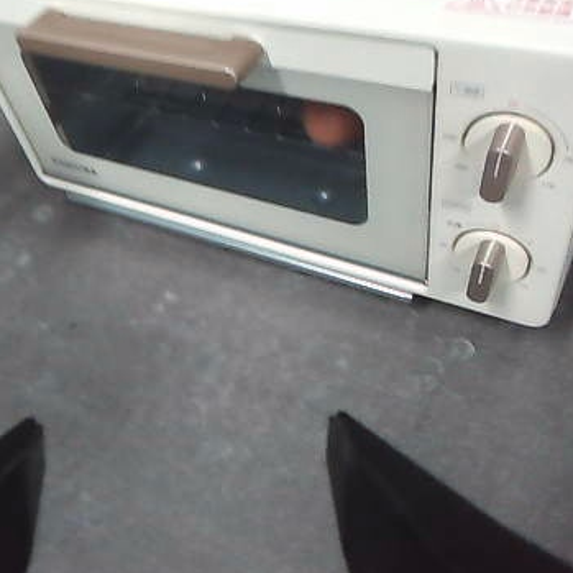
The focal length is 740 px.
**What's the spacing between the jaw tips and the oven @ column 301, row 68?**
25.5 cm

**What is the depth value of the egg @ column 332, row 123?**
38.2 cm

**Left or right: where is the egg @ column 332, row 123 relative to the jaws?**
right

